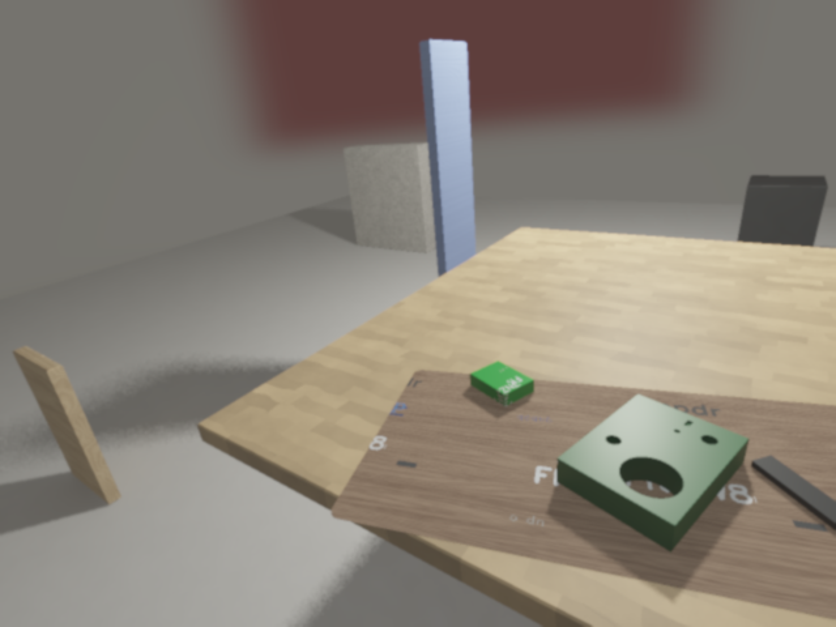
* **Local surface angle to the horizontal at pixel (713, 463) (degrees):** 0 deg
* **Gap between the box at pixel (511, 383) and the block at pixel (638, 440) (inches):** 4.5 inches
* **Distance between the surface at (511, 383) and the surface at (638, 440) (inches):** 6.8 inches
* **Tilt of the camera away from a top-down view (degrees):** 66 deg
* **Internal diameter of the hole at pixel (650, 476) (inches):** 2.1 inches
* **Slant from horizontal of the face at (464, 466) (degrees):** 0 deg
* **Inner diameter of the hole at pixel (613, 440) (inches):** 0.6 inches
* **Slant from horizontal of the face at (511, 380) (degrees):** 0 deg
